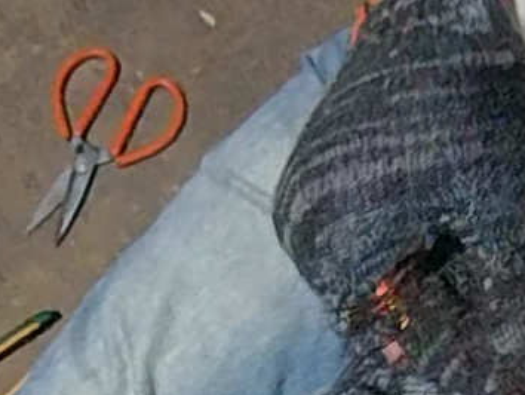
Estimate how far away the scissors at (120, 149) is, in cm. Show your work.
Opposite edges: (113, 52), (28, 235)
Physical size across the line of sight ≈ 19.4 cm
Size in the image = sqrt((113 - 28)^2 + (235 - 52)^2) = 202 px
Focal length ≈ 860 px
Depth = focal length * physical size / size in the image = 860 * 19.4 / 202 = 82.6 cm
